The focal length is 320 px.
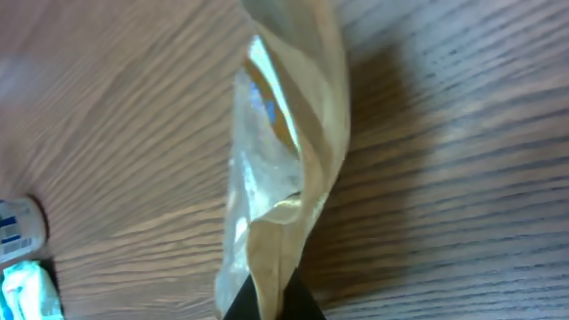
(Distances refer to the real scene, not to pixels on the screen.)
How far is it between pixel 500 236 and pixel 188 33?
0.684 ft

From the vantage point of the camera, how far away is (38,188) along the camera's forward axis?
346mm

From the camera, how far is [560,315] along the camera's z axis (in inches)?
5.46

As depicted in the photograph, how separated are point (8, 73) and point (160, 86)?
9.34 inches

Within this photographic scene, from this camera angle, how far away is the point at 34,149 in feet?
1.096

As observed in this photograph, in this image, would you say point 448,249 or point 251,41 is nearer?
point 448,249

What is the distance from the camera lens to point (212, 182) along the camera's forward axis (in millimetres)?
219

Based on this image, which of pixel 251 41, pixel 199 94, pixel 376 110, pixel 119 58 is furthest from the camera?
pixel 119 58

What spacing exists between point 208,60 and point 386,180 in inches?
5.18

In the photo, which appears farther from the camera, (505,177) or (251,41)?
(251,41)

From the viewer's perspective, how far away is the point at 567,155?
0.420 ft

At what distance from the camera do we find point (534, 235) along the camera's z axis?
13.8 centimetres

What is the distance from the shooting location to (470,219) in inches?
5.82

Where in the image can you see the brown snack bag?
(282,164)

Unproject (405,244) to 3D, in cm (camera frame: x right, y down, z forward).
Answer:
(6.3, 4.4, 16.5)

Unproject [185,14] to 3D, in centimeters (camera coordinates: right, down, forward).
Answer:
(-6.4, -9.5, 20.5)

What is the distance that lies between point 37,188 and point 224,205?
0.883ft

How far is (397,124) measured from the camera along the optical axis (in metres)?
0.157
